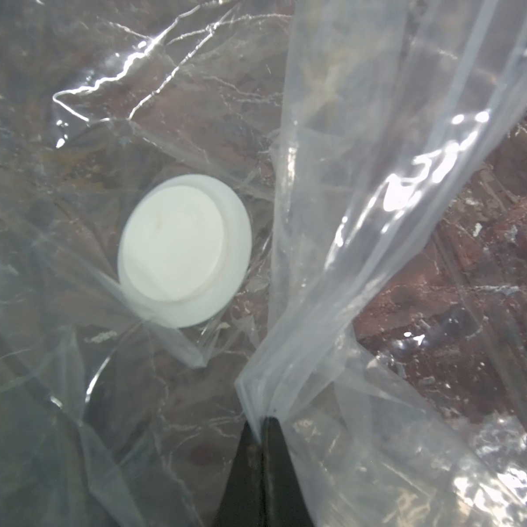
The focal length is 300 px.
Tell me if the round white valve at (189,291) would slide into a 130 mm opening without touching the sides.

yep

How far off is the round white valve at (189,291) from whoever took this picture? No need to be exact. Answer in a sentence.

Measured from the camera, the round white valve at (189,291) is 5 in away.

